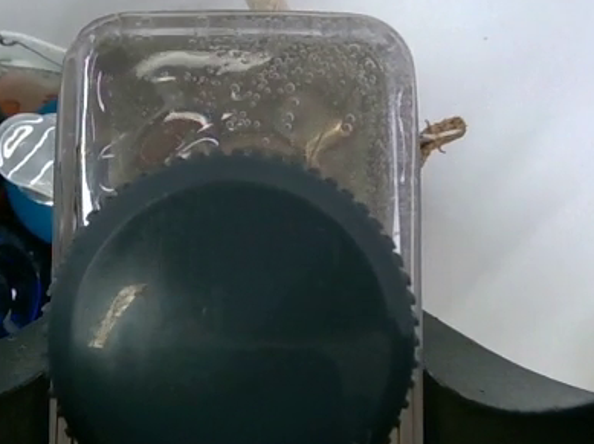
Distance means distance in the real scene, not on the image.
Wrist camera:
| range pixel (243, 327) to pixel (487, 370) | 4 centimeters. |
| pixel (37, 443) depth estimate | 7 centimeters. |
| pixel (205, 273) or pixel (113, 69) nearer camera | Pixel (205, 273). |
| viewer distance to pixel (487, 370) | 8 centimeters. |
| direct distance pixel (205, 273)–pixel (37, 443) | 3 centimeters. |
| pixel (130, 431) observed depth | 6 centimeters. |
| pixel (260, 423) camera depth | 7 centimeters. |
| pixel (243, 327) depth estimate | 7 centimeters. |
